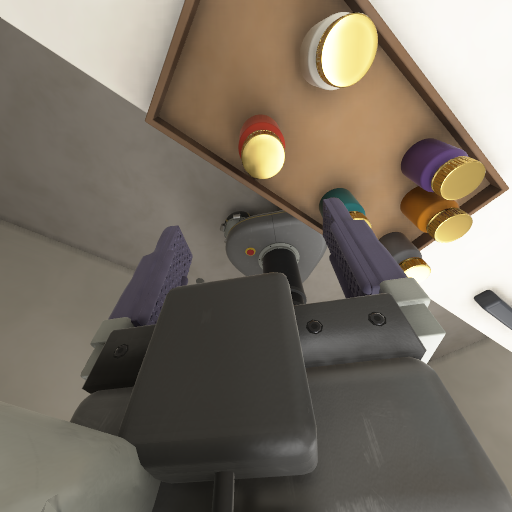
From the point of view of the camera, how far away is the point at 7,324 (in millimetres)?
957

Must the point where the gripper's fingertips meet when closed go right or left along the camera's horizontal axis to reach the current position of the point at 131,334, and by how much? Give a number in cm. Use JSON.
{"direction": "left", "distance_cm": 3.9}

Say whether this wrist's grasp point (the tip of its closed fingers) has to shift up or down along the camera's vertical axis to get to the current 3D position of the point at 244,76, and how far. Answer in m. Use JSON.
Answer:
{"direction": "up", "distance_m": 0.194}

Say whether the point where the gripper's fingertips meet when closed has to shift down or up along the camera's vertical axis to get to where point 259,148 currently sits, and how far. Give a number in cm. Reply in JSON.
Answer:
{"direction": "up", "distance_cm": 9.4}

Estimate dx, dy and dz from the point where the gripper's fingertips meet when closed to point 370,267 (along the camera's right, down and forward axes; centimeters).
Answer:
(4.9, 2.3, -6.3)

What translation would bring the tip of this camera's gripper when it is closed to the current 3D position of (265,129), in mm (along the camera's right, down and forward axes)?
(13, -120, 93)

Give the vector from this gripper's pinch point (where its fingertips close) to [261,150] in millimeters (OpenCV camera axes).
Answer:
(8, -93, 84)

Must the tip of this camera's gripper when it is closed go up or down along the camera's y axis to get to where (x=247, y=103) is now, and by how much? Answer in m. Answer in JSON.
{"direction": "up", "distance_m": 0.173}

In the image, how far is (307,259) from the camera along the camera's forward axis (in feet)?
3.635

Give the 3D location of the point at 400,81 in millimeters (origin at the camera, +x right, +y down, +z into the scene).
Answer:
(175, -211, 278)

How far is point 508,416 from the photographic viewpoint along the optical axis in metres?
1.843

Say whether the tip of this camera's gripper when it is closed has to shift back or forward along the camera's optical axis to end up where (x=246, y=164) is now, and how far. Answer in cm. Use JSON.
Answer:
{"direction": "forward", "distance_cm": 9.3}

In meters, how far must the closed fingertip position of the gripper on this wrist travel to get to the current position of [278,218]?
0.842

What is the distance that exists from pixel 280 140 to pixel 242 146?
0.042 meters

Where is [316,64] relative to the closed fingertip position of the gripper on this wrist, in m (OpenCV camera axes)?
(0.058, -0.158, 0.053)

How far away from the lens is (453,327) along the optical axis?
2.017 metres

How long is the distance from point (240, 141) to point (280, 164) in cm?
5.6

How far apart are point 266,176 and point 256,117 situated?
0.267 feet

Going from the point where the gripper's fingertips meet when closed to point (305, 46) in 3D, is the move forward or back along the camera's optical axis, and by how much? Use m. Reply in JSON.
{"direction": "forward", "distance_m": 0.072}

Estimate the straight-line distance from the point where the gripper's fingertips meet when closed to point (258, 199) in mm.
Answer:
1059
